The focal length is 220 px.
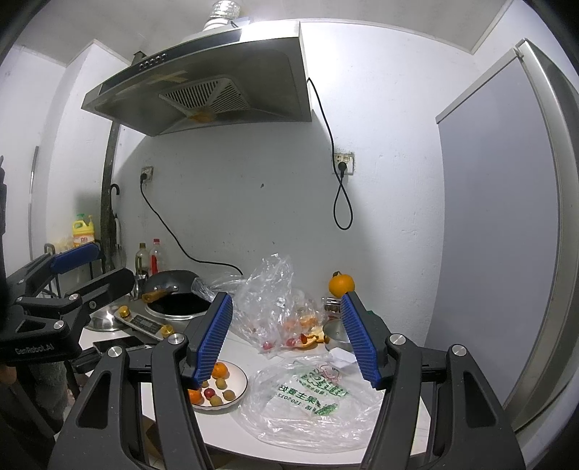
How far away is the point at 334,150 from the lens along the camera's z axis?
2.869ft

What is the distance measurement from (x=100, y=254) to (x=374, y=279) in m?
1.449

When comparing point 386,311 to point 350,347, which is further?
point 386,311

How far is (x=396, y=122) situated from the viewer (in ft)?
2.687

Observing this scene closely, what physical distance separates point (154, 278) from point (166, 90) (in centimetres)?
73.6

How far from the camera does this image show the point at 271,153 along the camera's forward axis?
3.015ft

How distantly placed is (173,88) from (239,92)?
0.875 feet

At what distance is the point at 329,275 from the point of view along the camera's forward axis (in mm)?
902

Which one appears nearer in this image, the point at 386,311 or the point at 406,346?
the point at 406,346

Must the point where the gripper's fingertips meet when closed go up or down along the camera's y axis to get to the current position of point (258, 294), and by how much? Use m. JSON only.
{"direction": "down", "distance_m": 0.136}

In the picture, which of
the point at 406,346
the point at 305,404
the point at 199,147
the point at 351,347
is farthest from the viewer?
the point at 199,147

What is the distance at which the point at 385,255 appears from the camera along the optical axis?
2.824ft

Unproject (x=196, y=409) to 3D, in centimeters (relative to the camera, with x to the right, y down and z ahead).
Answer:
(-19.0, 36.6, 33.6)

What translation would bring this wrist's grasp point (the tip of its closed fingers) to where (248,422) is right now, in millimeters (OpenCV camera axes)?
(-76, 328, 189)

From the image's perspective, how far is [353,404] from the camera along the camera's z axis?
0.374m

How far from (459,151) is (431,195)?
33.6cm

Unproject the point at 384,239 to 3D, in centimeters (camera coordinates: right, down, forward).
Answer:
(40.4, 1.3, 85.8)

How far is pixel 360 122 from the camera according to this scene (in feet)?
2.781

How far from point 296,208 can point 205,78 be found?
0.632 meters

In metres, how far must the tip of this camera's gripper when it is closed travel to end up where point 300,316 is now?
0.657

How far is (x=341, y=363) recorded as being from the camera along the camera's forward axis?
1.546ft

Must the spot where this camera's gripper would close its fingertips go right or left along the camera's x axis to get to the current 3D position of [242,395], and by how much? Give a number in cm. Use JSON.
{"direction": "left", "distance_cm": 9.5}

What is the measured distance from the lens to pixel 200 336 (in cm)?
7.3

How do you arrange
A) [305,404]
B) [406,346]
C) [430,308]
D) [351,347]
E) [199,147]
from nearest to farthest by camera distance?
[406,346] → [305,404] → [351,347] → [430,308] → [199,147]

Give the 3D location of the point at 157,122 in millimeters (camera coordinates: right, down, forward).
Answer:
(-653, -581, 887)

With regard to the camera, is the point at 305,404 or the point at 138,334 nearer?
the point at 305,404

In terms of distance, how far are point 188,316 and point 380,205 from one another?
2.710 feet
